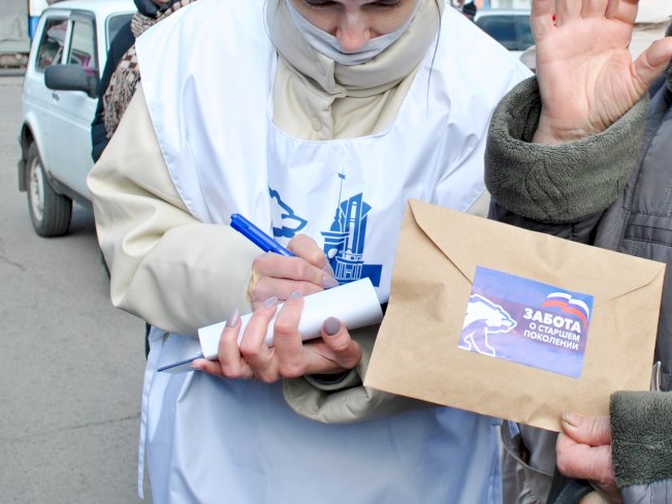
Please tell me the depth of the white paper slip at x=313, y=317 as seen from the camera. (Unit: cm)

117.1

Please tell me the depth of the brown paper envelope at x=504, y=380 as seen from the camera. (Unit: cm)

107.6

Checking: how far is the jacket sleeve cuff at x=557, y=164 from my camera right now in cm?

114.5

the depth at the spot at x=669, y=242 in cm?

114.2

